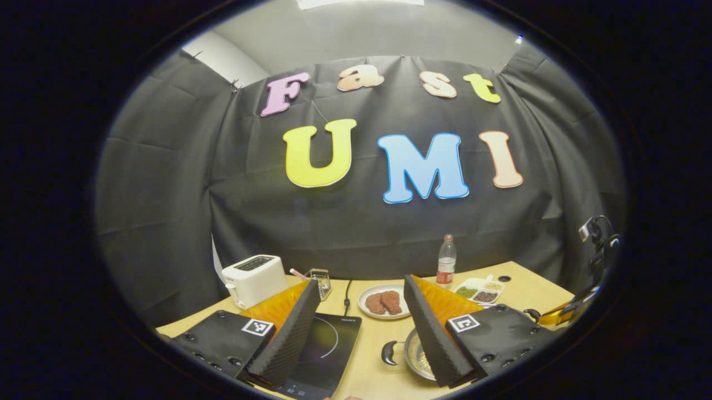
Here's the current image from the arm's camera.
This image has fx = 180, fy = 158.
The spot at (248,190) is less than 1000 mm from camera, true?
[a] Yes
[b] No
a
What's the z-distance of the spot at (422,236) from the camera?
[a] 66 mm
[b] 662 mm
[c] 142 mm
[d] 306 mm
b
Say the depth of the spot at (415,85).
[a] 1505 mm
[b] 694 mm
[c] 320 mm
b
